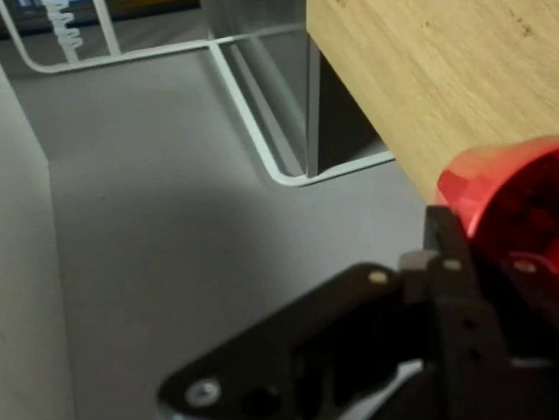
What distance is the point at (482, 110) from the camera at? (Unit: cm)

42.9

how far the point at (150, 272) from the point at (480, 119)
(Unit: cm)

89.9

What's the front-to-back distance from the point at (480, 119) to the point at (150, 272), relative to the camera? (Unit: cm)

75.5

Checking: how far is the point at (118, 351) from the point at (134, 376)? (Unit: cm)

6.4

Which has the lower depth value, the point at (134, 376) or the point at (162, 224)?

point at (134, 376)

Work out how far the point at (118, 351) is from the camera's viewpoint. (Unit: cm)

107.2

